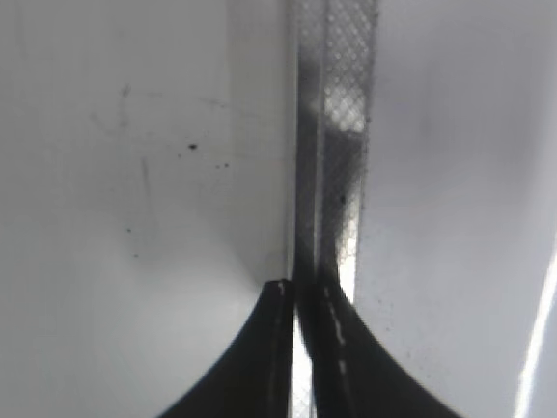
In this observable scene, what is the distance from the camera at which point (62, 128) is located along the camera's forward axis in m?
0.10

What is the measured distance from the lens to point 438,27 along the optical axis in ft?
0.30

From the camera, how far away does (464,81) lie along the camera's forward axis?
97mm

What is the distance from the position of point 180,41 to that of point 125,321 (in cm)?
6.7

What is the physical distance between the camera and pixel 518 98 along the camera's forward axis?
0.10 metres

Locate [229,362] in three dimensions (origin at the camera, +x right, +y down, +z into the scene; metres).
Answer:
(-0.008, 0.026, 0.082)

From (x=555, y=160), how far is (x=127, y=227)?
0.317ft

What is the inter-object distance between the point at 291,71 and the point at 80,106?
43 mm

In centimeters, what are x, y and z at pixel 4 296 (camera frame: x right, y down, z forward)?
(-6.3, 2.0, 11.1)

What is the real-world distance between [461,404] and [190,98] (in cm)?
10.8

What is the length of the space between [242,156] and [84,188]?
3.5 cm

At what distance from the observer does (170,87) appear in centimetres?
9.5

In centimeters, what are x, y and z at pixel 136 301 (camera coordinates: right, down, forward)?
(-3.4, 2.2, 11.5)

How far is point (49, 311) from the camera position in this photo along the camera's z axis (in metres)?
0.11

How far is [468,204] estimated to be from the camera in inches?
4.26

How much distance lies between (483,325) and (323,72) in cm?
7.6

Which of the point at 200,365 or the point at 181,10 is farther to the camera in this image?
the point at 200,365

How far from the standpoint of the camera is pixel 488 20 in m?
0.09

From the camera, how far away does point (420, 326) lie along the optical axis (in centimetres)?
12.0
